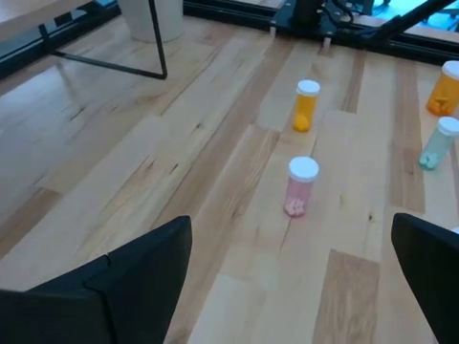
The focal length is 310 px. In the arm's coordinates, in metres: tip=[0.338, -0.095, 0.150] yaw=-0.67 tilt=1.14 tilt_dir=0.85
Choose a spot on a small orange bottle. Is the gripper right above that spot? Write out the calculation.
Small orange bottle: at (308, 90)
Spot straight below the gripper: below the image
Error right in the image ≈ 0.053 m
Error up in the image ≈ 0.261 m
Image right, in the arm's axes = (cos(yaw), sin(yaw)) = (cos(-0.67), sin(-0.67)) = (0.784, -0.621)
Image up, in the arm's axes = (-sin(yaw), cos(yaw)) = (0.621, 0.784)
Move = error right × image right + error up × image up = 0.053 × (0.784, -0.621) + 0.261 × (0.621, 0.784) = (0.204, 0.172) m
Target = tip + move = (0.338, -0.095) + (0.204, 0.172) = (0.542, 0.077) m
Distance to move = √(0.204² + 0.172²) = 0.267 m
Lined up (within 0.02 m)? 0.267 ≥ 0.02, so no
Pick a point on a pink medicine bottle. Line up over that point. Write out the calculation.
Pink medicine bottle: at (303, 166)
Spot straight below the gripper: below the image
Error right in the image ≈ 0.035 m
Error up in the image ≈ 0.133 m
Image right, in the arm's axes = (cos(yaw), sin(yaw)) = (cos(-0.67), sin(-0.67)) = (0.784, -0.621)
Image up, in the arm's axes = (-sin(yaw), cos(yaw)) = (0.621, 0.784)
Move = error right × image right + error up × image up = 0.035 × (0.784, -0.621) + 0.133 × (0.621, 0.784) = (0.110, 0.083) m
Target = tip + move = (0.338, -0.095) + (0.110, 0.083) = (0.448, -0.012) m
Distance to move = √(0.110² + 0.083²) = 0.138 m
Lined up before the move (within 0.02 m)? 0.138 ≥ 0.02, so no
